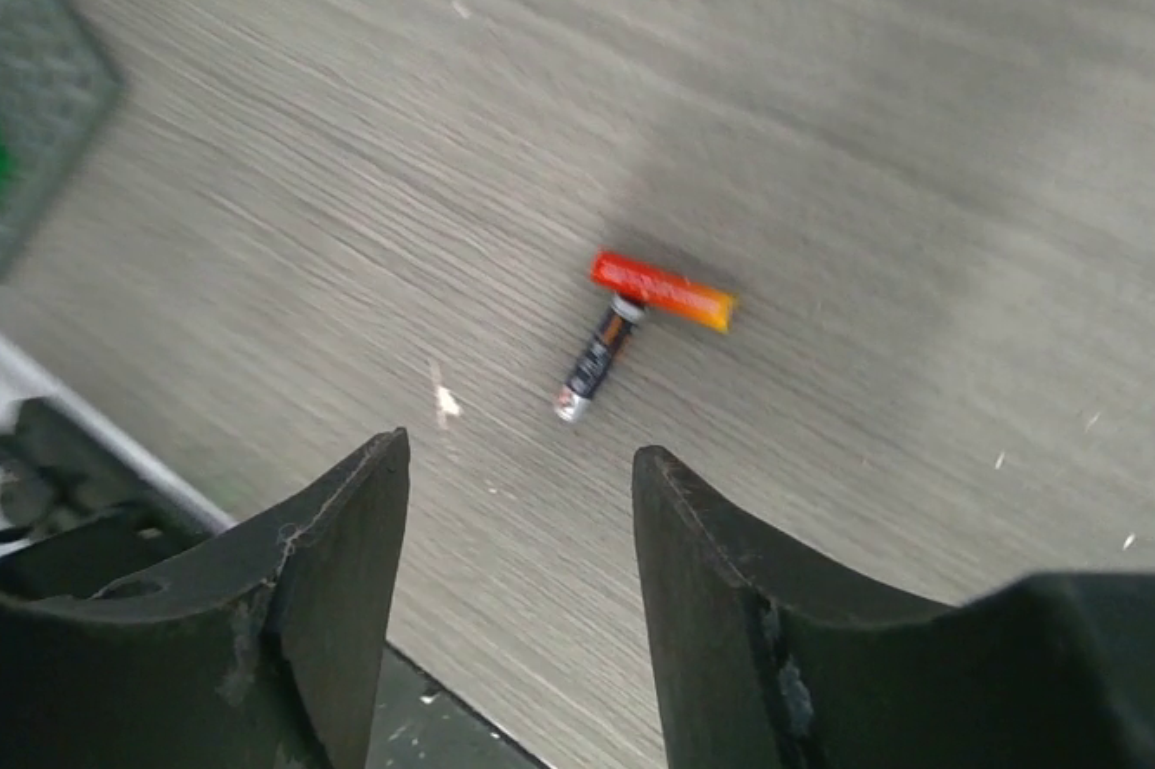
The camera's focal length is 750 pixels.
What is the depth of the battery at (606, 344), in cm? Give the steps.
True size ≈ 4.2 cm
Endpoints: (563, 420), (631, 301)
Size in pixels = √((631 − 563)² + (420 − 301)²) = 137 px
Depth = focal length × true size / size in pixels = 750 × 4.2 / 137 = 23.0 cm
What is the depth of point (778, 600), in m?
0.072
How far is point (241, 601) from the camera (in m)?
0.069
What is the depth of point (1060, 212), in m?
0.183
